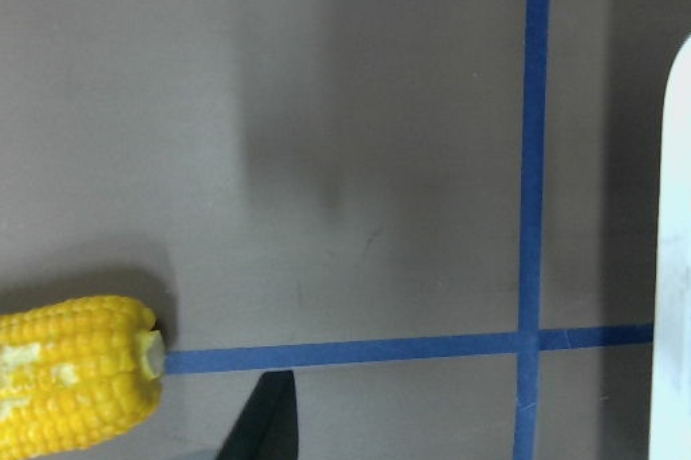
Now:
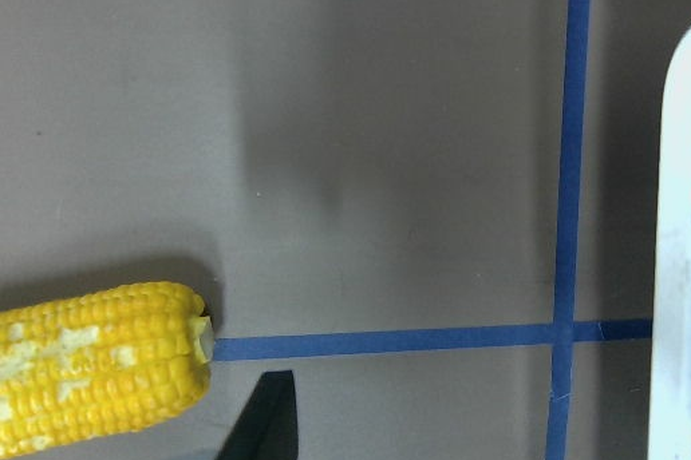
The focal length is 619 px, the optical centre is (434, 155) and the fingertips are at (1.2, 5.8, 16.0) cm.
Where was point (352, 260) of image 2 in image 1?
[310, 270]
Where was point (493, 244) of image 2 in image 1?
[455, 252]
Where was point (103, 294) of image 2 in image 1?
[48, 310]
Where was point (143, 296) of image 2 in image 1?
[88, 311]
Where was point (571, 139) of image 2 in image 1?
[532, 145]
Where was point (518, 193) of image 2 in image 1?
[480, 200]
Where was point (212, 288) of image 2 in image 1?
[164, 300]
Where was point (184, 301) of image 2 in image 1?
[131, 316]
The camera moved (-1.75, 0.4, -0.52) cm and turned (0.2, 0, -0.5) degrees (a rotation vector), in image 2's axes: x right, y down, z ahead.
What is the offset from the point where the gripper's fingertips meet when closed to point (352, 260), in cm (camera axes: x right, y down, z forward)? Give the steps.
In image 1: (310, 270)
Lens distortion: small
With the camera's turn undone = (310, 270) rotated by (-0.2, 0, 0.5) degrees = (309, 271)
Shift in x = 309 - 352 = -43 px
Pixels from centre = 309 - 434 = -125 px
Depth = (focal length * move right - pixels from centre * move ahead) / shift = (619 * (-1.75) - (-125) * (-0.52)) / (-43) = (-1083.25 - 65) / (-43) = -1148.25 / (-43) = 26.7 cm
Right of the camera = (x - centre x) * depth / focal length = (352 - 434) * 26.7 / 619 = -3.5 cm
Down from the camera = (y - centre y) * depth / focal length = (260 - 155) * 26.7 / 619 = 4.5 cm
Offset = (right, down, depth) - fingertips = (-3.5, 4.5, 26.7) - (1.2, 5.8, 16.0) = (-4.7, -1.3, 10.7) cm
Between the fingers? no
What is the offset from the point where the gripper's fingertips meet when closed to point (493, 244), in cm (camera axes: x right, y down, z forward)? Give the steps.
In image 1: (455, 252)
Lens distortion: small
With the camera's turn undone = (455, 252) rotated by (-0.2, 0, 0.5) degrees = (454, 254)
Shift in x = 454 - 493 = -39 px
Pixels from centre = 454 - 434 = 20 px
Depth = (focal length * move right - pixels from centre * move ahead) / shift = (619 * (-1.75) - 20 * (-0.52)) / (-39) = (-1083.25 - (-10.4)) / (-39) = -1072.85 / (-39) = 27.5 cm
Right of the camera = (x - centre x) * depth / focal length = (493 - 434) * 27.5 / 619 = 2.6 cm
Down from the camera = (y - centre y) * depth / focal length = (244 - 155) * 27.5 / 619 = 4.0 cm
Offset = (right, down, depth) - fingertips = (2.6, 4.0, 27.5) - (1.2, 5.8, 16.0) = (1.4, -1.8, 11.5) cm
Between the fingers? no
